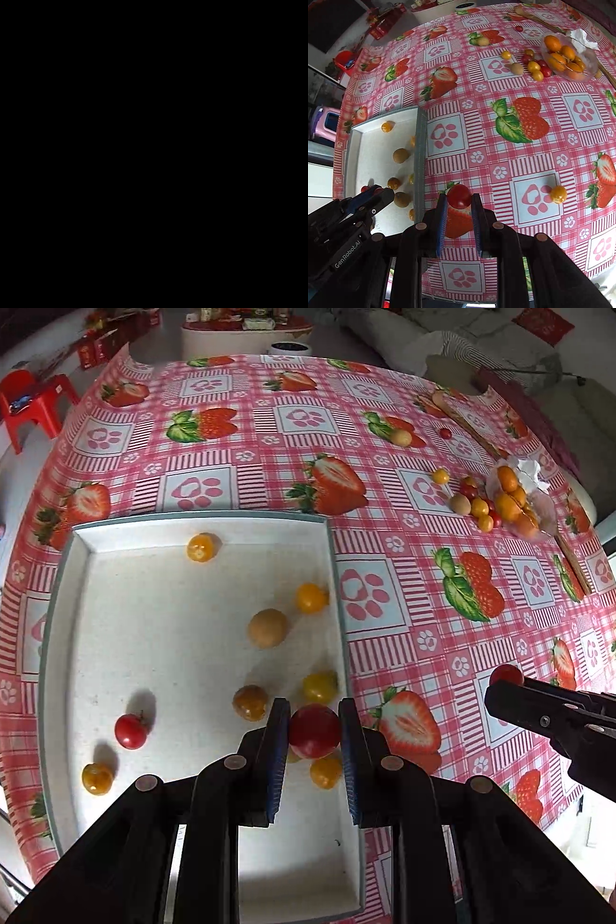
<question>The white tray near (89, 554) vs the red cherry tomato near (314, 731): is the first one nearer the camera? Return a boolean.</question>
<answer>false</answer>
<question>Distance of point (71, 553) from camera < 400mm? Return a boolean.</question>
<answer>true</answer>
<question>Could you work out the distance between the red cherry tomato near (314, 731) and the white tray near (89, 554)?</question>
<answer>Around 232mm, point to point.</answer>
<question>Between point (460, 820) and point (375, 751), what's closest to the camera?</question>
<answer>Point (460, 820) is in front.</answer>
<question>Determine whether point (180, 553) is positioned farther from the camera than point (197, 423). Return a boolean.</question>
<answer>false</answer>
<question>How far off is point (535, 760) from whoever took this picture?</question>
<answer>Depth: 211mm.</answer>
